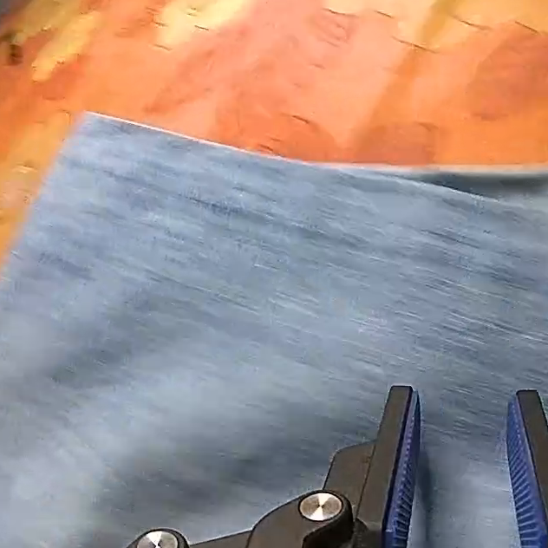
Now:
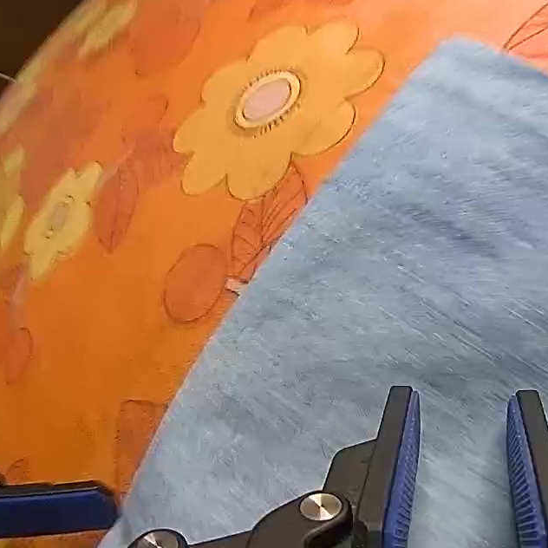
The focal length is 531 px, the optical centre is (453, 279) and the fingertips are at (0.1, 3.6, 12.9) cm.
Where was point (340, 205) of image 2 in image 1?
[10, 267]
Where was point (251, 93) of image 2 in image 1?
[4, 187]
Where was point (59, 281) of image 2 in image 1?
out of view
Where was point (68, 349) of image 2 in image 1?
out of view
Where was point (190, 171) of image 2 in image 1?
out of view
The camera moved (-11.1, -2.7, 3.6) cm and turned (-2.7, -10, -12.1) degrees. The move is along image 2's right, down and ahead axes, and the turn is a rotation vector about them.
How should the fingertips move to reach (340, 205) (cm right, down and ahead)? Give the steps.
Same point in image 1: (10, 267)
Lens distortion: too large to triangulate
Estimated depth ≈ 17.8 cm
Right of the camera = (x − centre x) × depth / focal length = (340 − 453) × 17.8 / 531 = -3.8 cm
Down from the camera = (y − centre y) × depth / focal length = (205 − 279) × 17.8 / 531 = -2.5 cm
From the fingertips = (right, down, depth) − fingertips = (-3.8, -2.5, 17.8) − (0.1, 3.6, 12.9) = (-3.9, -6.1, 4.9) cm
Between the fingers? no
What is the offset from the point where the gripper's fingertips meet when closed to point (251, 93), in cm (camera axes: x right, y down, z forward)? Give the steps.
Same point in image 1: (4, 187)
Lens distortion: too large to triangulate
Estimated depth ≈ 23.0 cm
Right of the camera ≈ -9.7 cm
Down from the camera ≈ -8.9 cm
From the fingertips = (right, down, depth) − fingertips = (-9.7, -8.9, 23.0) − (0.1, 3.6, 12.9) = (-9.8, -12.5, 10.1) cm
Between the fingers? no
